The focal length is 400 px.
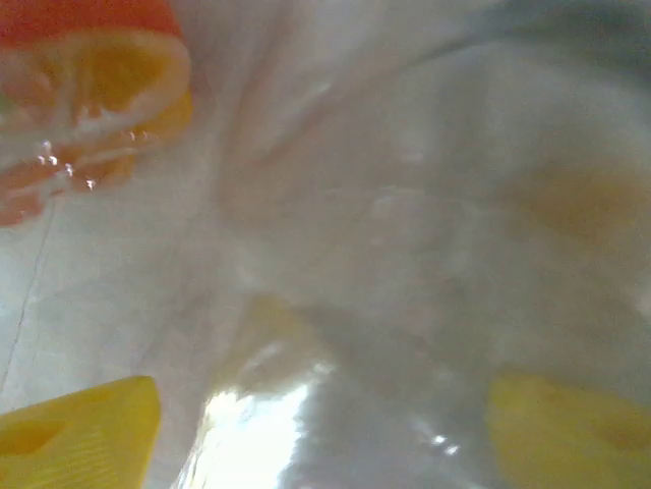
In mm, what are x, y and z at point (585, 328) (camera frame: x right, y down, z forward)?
(53, 16, 79)

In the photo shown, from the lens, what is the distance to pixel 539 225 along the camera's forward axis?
74 mm

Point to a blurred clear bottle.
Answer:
[407, 234]

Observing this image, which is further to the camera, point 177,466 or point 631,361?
point 177,466

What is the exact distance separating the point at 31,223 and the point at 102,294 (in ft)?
0.095

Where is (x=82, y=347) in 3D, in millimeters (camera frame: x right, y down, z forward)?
(-77, 33, 129)

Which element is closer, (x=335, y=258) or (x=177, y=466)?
(x=335, y=258)

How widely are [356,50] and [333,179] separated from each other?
0.081 ft

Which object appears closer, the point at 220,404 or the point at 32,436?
the point at 32,436

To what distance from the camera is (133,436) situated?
81 mm

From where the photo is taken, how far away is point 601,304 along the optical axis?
7.6cm

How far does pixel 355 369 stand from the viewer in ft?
0.321

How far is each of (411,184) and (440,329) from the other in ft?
0.107

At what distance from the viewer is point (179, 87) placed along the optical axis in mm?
66

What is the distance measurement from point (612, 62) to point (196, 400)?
128 millimetres

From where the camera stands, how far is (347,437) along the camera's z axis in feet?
0.355

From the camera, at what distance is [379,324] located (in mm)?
91

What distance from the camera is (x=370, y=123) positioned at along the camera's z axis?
7.6 cm
